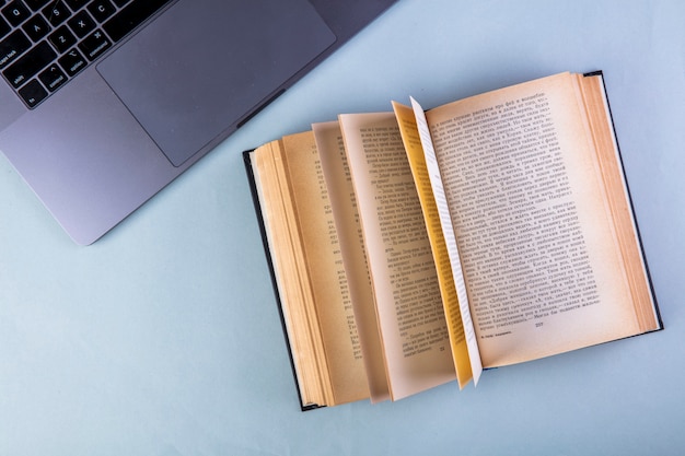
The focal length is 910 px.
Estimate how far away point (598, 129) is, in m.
0.673
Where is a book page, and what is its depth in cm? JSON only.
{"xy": [532, 222], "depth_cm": 66.4}
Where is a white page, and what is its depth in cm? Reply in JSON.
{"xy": [449, 241], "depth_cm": 63.9}
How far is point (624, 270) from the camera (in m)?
0.664
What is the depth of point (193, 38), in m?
0.679
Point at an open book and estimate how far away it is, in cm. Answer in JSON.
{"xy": [452, 241], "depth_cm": 65.0}
